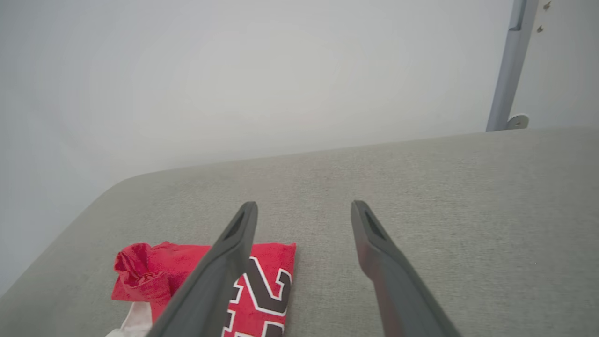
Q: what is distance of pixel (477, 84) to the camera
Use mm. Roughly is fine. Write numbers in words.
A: Four hundred eighty millimetres.
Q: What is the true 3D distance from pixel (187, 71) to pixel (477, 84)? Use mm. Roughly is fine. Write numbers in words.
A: Six hundred forty-one millimetres.
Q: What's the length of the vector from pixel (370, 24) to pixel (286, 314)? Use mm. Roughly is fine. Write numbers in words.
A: Four hundred eighty-eight millimetres.
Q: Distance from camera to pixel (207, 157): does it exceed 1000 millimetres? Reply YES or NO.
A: NO.
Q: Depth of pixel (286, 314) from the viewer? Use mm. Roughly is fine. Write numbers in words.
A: Two hundred twenty-five millimetres.
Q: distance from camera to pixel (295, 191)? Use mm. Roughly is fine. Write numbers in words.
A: Three hundred fifty-one millimetres.
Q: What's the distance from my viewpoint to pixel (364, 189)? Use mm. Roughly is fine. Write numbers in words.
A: Three hundred sixteen millimetres.
